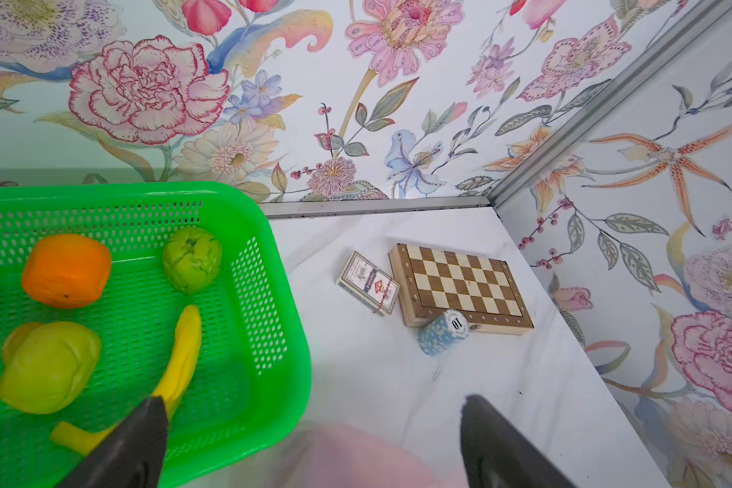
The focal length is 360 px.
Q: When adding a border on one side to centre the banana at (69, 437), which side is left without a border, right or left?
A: right
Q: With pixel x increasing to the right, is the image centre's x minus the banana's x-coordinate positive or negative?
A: positive
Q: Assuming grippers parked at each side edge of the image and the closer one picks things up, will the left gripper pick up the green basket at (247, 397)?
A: yes
